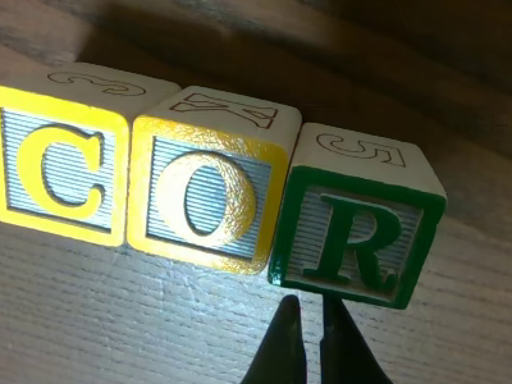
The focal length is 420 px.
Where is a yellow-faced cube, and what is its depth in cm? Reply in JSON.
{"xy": [56, 114], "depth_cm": 7.7}
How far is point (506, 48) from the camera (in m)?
0.094
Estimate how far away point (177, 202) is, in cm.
8.1
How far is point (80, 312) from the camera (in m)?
0.135
